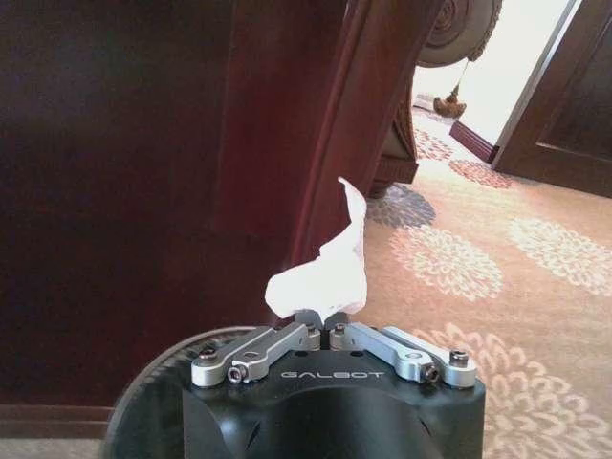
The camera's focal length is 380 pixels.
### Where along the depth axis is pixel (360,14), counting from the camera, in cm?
30.4 cm

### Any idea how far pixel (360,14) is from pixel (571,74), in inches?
68.7 in

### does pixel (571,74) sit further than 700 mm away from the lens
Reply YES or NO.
YES

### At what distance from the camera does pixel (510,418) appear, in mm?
660 mm

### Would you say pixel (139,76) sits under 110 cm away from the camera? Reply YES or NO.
YES

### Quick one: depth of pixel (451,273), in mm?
1005 mm

